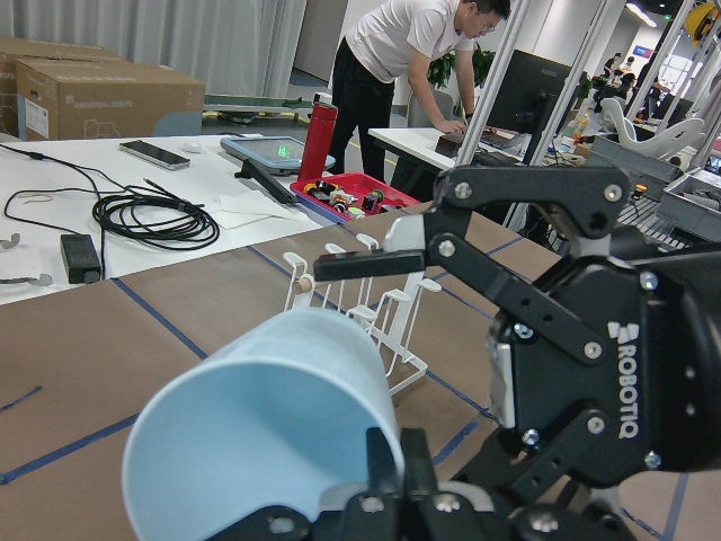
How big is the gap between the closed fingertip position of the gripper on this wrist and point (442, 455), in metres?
0.475

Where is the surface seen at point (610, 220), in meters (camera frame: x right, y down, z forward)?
(0.080, -0.017, 0.170)

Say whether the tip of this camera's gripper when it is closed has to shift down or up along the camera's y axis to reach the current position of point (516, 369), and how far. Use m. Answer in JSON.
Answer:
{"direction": "up", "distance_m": 0.025}

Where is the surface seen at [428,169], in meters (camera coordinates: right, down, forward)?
(0.256, -0.404, 2.047)

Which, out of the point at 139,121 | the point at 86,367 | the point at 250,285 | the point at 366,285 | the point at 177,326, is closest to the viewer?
the point at 86,367

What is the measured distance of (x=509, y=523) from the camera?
0.113 m

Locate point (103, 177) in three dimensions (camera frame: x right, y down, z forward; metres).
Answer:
(-0.570, -0.208, 1.143)

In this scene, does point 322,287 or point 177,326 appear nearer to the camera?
point 177,326

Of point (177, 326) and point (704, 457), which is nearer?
point (704, 457)

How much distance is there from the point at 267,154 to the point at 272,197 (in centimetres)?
23.4

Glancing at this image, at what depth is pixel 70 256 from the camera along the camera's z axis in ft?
2.668

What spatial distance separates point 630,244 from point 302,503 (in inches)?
5.70

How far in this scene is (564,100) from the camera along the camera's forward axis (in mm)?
1762

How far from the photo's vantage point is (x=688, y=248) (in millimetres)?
183

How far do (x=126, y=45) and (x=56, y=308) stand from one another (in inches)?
137.59

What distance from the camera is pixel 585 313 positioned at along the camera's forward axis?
17.3cm

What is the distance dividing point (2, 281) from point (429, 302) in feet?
2.146

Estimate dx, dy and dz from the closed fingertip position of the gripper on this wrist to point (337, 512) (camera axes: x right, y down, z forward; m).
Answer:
(-0.018, -0.003, -0.042)

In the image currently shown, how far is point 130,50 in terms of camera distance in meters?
3.541

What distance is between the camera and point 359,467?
0.187m

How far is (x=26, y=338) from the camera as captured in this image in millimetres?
580

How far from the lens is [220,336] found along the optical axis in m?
0.677

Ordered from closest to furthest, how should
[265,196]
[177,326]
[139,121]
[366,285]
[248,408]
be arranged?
[248,408] < [177,326] < [366,285] < [265,196] < [139,121]

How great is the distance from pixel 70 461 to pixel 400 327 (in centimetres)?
41.0

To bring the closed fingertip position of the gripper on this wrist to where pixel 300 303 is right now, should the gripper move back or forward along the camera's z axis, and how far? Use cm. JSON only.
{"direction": "forward", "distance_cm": 35.0}

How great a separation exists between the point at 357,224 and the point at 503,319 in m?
0.940

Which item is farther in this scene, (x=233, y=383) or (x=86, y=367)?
(x=86, y=367)
